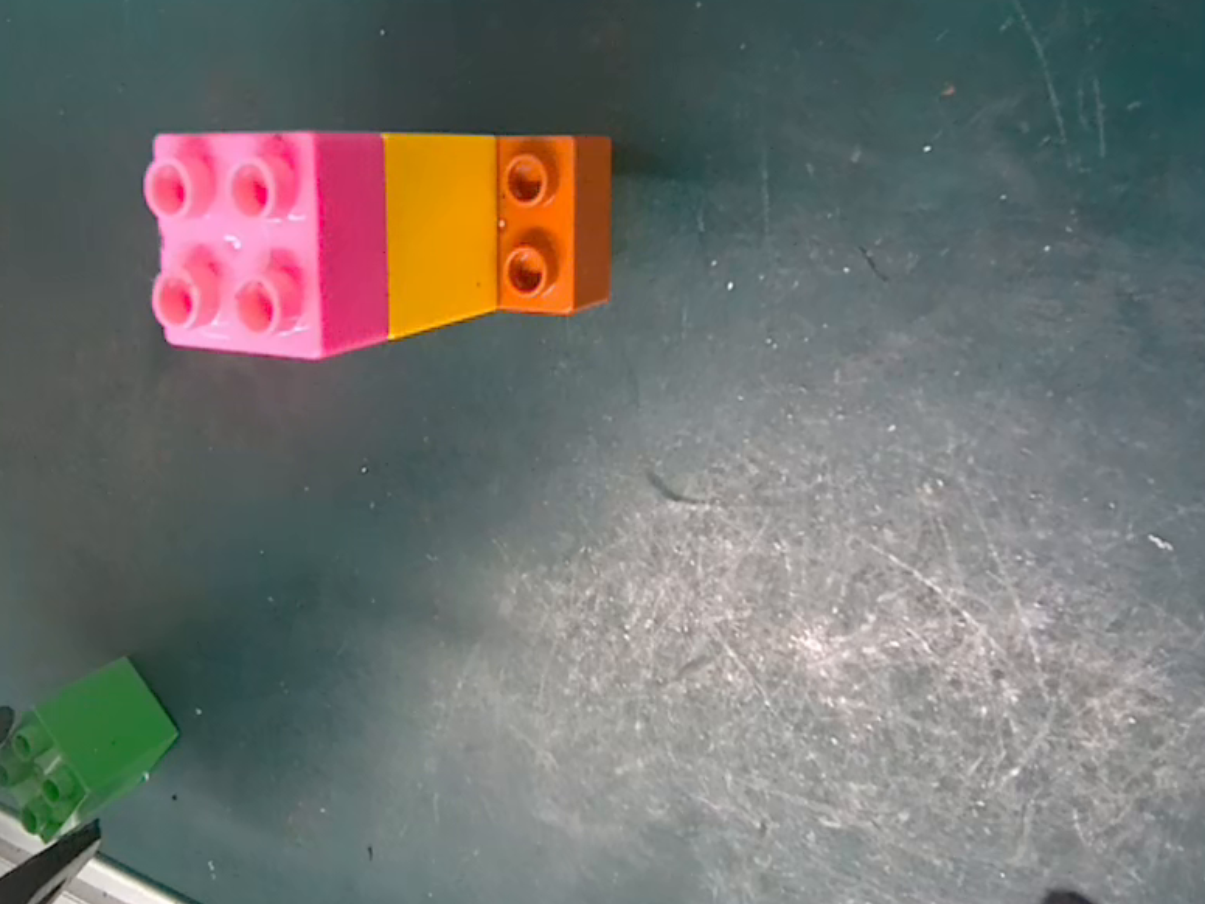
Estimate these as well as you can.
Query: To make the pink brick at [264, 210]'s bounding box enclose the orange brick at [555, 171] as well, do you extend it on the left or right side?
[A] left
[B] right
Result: [B]
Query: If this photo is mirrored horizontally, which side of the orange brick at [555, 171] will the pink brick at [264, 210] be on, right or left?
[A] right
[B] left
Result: [A]
